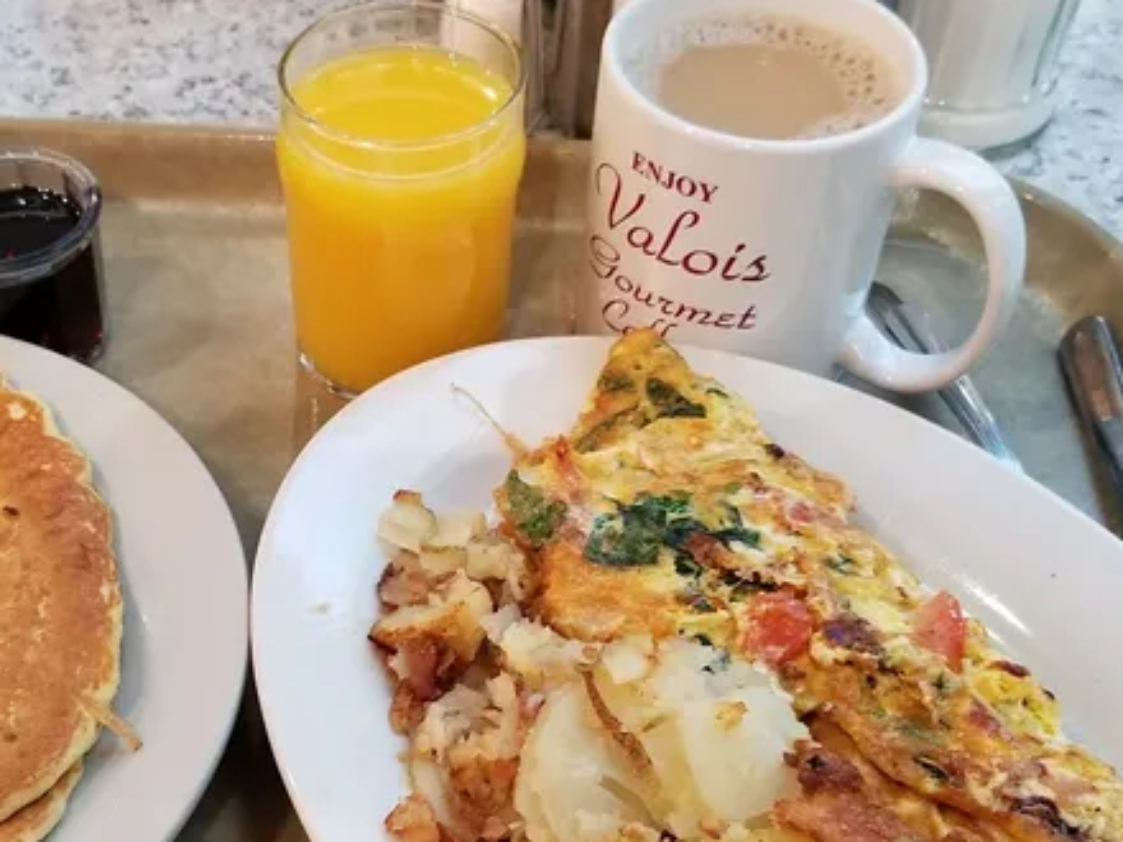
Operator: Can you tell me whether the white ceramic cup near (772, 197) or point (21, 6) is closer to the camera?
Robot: The white ceramic cup near (772, 197).
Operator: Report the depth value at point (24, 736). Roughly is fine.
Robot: 49 cm.
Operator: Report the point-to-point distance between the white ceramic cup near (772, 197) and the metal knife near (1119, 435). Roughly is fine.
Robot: 13 cm.
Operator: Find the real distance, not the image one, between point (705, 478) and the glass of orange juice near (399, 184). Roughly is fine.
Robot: 12 cm.
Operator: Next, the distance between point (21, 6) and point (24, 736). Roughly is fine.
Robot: 37 cm.
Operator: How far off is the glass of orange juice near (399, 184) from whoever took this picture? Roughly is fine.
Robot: 55 cm.
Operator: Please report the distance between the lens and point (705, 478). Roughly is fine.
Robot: 52 cm.
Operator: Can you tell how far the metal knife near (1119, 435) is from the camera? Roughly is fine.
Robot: 57 cm.
